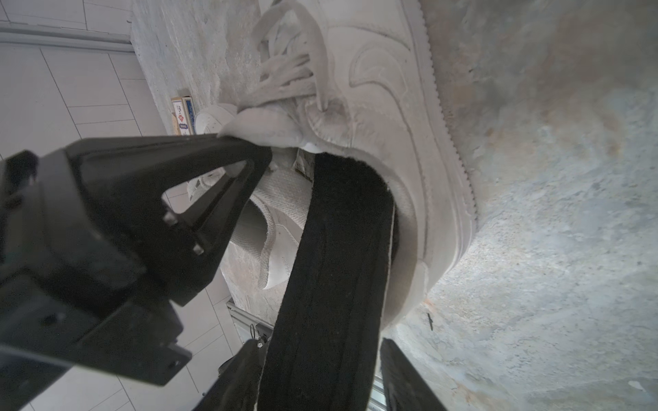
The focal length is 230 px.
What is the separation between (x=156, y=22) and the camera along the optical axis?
45.4 centimetres

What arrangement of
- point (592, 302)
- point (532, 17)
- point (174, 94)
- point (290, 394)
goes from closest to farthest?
point (290, 394)
point (532, 17)
point (592, 302)
point (174, 94)

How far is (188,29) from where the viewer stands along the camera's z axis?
380mm

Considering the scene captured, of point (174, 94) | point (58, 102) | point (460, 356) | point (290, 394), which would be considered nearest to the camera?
point (290, 394)

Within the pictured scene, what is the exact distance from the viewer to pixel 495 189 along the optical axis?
0.162 m

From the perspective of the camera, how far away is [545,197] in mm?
145

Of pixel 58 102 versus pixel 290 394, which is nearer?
pixel 290 394

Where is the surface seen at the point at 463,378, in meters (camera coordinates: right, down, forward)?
(0.145, 0.150, 0.230)

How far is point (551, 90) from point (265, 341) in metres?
0.626

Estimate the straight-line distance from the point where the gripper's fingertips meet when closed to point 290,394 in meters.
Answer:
0.018

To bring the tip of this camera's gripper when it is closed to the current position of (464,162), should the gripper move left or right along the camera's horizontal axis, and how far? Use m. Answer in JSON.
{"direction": "right", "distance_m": 0.107}

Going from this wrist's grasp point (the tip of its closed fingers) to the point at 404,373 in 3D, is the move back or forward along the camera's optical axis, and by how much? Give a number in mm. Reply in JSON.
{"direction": "back", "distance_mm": 22}

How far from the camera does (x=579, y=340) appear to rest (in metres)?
0.156

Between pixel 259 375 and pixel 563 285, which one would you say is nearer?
pixel 259 375

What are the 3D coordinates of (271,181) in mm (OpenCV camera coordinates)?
(-31, -22, 154)

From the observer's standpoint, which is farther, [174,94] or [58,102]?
[58,102]

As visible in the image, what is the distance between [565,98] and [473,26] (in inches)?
2.58

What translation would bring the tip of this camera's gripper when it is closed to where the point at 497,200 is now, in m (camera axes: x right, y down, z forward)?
(0.126, -0.062, 0.068)

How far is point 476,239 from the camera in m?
0.180

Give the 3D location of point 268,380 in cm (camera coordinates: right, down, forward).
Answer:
(-2.0, 6.0, 9.1)

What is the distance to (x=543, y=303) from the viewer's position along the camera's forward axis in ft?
0.538

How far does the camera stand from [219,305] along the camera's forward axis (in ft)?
2.510

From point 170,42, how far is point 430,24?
49.5cm

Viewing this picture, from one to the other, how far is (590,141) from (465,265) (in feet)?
0.343

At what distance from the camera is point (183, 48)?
412 mm

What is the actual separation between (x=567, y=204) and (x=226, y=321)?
0.859 metres

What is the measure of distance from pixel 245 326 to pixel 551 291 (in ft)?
2.386
